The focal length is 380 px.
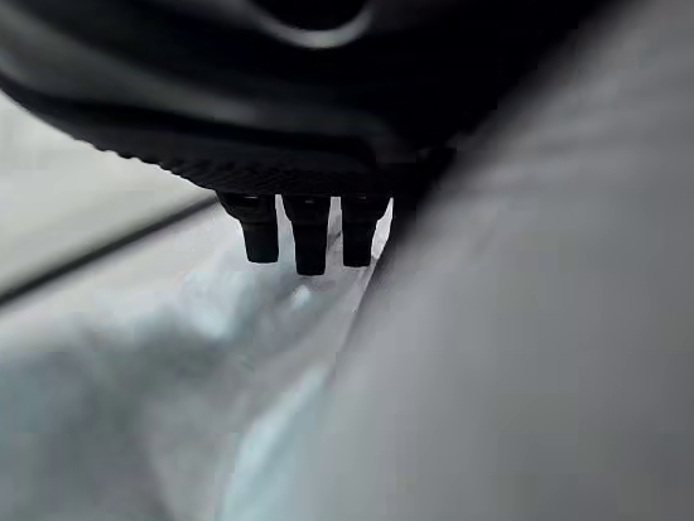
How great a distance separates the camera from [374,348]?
0.14m

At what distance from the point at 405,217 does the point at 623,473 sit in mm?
93

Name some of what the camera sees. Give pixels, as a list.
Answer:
- cloth [121, 428]

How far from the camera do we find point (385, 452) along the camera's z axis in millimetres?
84

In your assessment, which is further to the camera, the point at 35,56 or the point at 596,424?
the point at 596,424

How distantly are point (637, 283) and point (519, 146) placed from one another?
0.03m

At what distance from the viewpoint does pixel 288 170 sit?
0.08m

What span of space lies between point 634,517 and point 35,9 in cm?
16.0

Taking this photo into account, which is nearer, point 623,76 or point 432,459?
point 623,76

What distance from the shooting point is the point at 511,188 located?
0.234ft

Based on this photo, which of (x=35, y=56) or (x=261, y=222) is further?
(x=261, y=222)

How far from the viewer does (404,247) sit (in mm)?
127

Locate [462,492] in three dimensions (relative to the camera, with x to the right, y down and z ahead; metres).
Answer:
(0.024, 0.049, 0.079)

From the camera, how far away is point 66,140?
55.6 centimetres

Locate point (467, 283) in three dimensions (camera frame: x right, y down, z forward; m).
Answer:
(0.024, 0.005, 0.077)

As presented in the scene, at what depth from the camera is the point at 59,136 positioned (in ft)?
1.79

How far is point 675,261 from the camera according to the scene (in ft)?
0.22
